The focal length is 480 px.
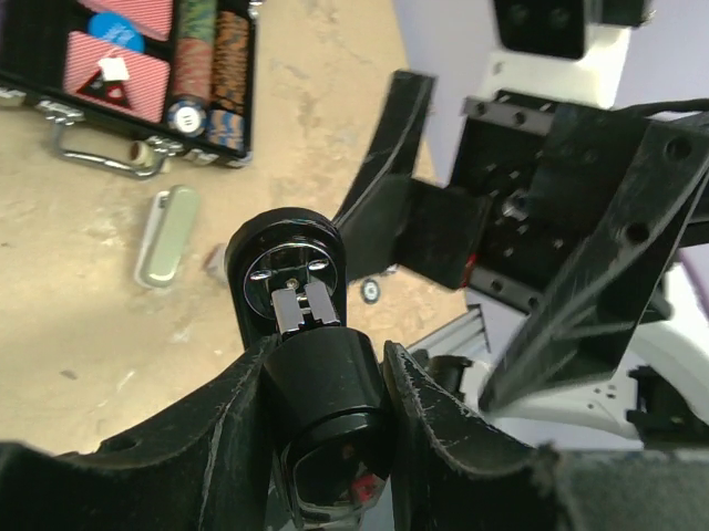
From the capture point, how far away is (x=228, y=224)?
56.8 centimetres

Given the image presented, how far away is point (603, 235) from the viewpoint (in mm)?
167

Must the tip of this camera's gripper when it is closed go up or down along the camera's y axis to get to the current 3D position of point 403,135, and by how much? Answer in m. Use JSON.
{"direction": "up", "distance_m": 0.086}

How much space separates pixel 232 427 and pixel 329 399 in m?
0.02

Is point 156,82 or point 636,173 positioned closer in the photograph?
point 636,173

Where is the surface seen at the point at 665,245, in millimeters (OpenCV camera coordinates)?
(114, -7, 172)

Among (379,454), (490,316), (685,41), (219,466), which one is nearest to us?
(219,466)

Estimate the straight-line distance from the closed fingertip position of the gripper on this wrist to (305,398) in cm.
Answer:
4.8

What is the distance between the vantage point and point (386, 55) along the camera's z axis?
33.00 inches

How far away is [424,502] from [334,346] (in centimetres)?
4.8

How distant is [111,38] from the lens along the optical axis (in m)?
0.47

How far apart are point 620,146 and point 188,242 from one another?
0.45 metres

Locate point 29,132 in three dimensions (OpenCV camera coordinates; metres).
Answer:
(-0.296, -0.121, 0.432)

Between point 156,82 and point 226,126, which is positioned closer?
point 156,82

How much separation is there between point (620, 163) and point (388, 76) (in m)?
0.72

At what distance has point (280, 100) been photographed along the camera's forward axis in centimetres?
65.2

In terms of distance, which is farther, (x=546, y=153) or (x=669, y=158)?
(x=546, y=153)

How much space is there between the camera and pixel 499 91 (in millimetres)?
220

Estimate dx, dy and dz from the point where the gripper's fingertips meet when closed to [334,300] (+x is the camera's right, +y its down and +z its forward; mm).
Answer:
(0, -15, 2)

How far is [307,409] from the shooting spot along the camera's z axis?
3.90 inches

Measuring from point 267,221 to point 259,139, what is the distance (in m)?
0.51

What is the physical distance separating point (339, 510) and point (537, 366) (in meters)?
0.09

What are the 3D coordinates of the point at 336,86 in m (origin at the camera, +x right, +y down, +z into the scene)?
(-0.028, -0.275, 0.735)

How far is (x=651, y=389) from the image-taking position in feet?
1.53

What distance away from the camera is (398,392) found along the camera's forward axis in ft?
0.34

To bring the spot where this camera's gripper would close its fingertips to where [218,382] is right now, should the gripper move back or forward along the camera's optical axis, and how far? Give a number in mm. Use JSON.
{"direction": "back", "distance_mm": 44}

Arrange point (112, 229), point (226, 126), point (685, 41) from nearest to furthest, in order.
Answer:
point (112, 229) < point (226, 126) < point (685, 41)
